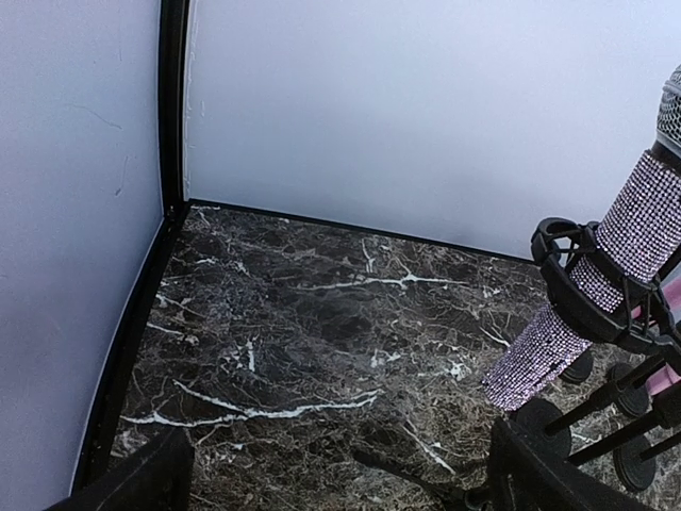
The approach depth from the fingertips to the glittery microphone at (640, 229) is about 2.2 in.
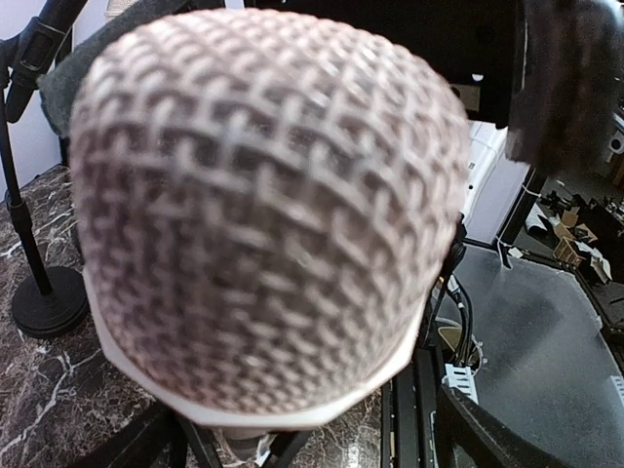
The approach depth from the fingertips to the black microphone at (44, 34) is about 6.2 in.
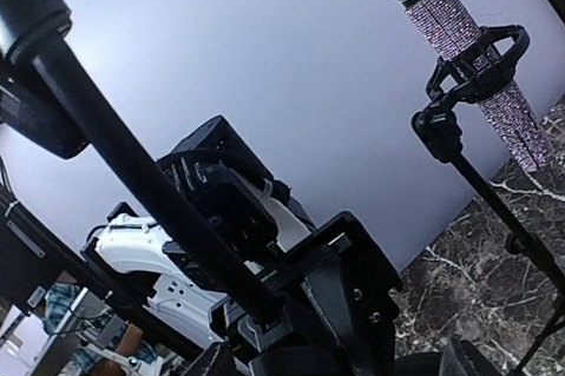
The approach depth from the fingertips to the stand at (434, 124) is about 7.5 in.
